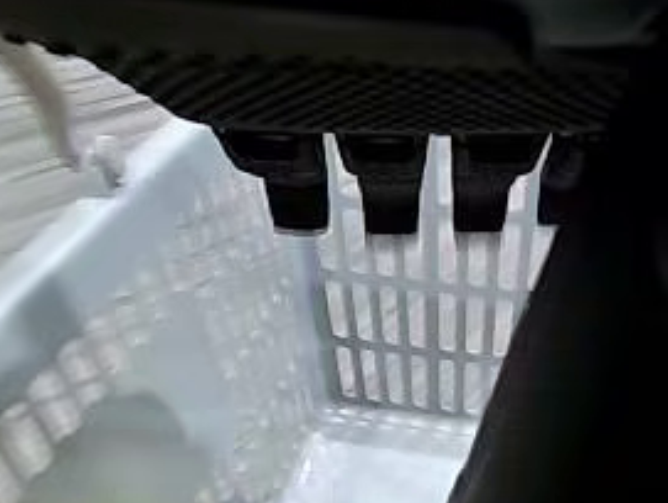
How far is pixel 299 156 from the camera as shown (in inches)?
5.08

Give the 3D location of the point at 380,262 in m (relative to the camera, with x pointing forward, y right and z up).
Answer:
(0.362, 0.023, -0.006)

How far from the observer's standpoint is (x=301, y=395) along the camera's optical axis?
380 mm

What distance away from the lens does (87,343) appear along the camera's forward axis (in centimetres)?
22.1

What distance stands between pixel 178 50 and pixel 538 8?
1.21 inches

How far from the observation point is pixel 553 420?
0.060 m

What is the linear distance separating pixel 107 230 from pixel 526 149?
155 mm

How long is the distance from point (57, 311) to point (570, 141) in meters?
0.147

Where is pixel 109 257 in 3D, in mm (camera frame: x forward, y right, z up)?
(228, -64, -2)

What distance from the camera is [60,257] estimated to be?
0.686 feet

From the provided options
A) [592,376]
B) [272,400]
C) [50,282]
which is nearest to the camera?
[592,376]

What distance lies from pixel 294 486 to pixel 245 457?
0.059m

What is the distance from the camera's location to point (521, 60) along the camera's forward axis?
0.204 feet

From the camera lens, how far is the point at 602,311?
0.054 metres

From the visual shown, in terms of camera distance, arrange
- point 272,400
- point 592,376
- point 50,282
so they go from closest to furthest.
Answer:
point 592,376, point 50,282, point 272,400

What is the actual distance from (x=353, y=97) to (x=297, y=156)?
0.055m

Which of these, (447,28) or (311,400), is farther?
(311,400)

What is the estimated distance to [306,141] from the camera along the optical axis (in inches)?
4.87

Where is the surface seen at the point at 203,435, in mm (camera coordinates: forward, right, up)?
(290, -49, -71)

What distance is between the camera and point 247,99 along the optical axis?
77mm

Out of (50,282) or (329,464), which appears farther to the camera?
(329,464)

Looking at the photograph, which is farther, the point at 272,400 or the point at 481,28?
the point at 272,400

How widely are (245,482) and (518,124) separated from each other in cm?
27.9
